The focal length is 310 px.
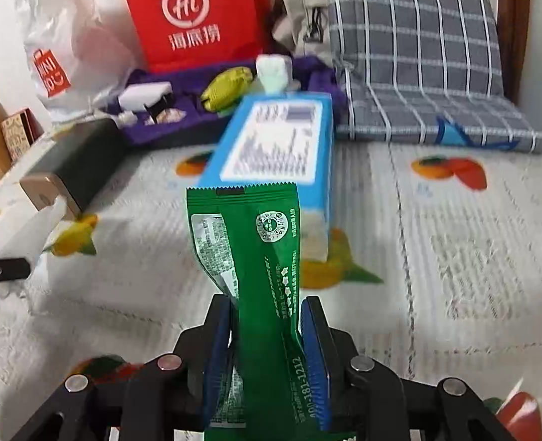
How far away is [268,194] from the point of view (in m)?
0.119

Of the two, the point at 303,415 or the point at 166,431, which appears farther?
the point at 303,415

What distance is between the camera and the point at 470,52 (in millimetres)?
334

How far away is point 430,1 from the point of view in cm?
31.9

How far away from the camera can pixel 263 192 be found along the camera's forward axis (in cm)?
11.9

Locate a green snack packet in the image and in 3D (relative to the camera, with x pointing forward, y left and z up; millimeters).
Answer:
[260,286], at (108, 4, -24)

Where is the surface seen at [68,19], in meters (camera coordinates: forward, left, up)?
(0.362, 0.348, 0.350)

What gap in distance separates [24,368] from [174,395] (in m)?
0.227

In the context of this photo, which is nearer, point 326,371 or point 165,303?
point 326,371

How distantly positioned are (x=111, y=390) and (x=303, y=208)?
143 millimetres

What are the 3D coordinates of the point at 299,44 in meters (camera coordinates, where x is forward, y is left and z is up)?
(0.441, -0.047, 0.286)

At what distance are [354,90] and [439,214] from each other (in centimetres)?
18.9

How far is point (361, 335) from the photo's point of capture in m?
0.175

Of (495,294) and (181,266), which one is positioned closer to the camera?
(495,294)

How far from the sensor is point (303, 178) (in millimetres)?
197

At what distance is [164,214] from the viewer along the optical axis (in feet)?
0.917

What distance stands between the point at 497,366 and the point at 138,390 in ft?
0.652

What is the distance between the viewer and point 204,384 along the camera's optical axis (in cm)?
6.8
